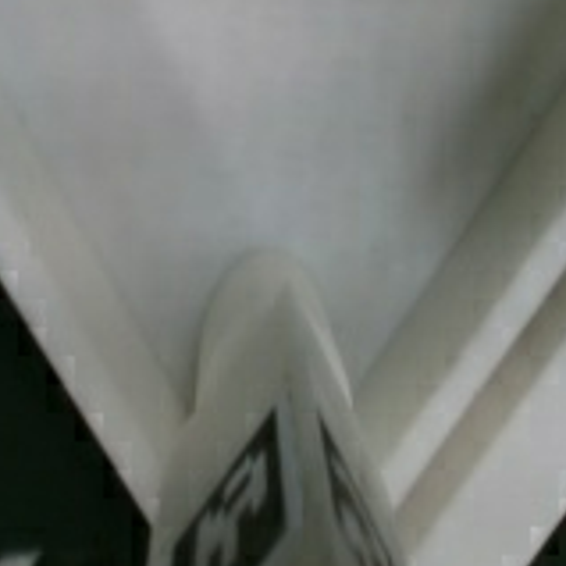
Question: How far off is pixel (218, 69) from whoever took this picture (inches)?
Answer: 5.2

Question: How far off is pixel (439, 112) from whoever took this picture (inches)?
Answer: 5.4

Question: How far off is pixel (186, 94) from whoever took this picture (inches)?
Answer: 5.2

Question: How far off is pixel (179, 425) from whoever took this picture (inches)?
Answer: 5.2

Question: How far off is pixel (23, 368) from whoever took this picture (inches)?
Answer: 5.4

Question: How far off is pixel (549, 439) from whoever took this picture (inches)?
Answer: 4.8

